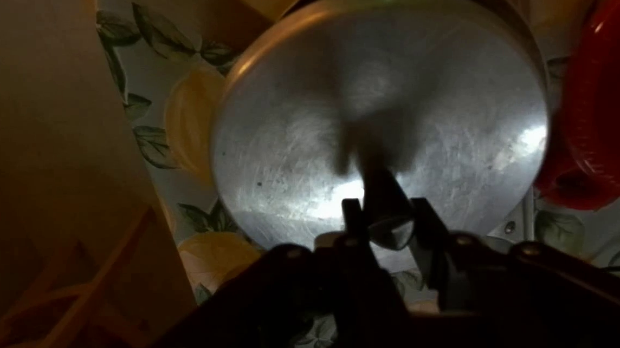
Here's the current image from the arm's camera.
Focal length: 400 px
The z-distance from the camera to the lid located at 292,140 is 17 centimeters.
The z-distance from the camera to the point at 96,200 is 124 centimeters.
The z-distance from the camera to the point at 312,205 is 19 centimeters.
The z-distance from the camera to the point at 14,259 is 131 centimeters.
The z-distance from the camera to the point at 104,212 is 126 centimeters.
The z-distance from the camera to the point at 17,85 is 107 centimeters.
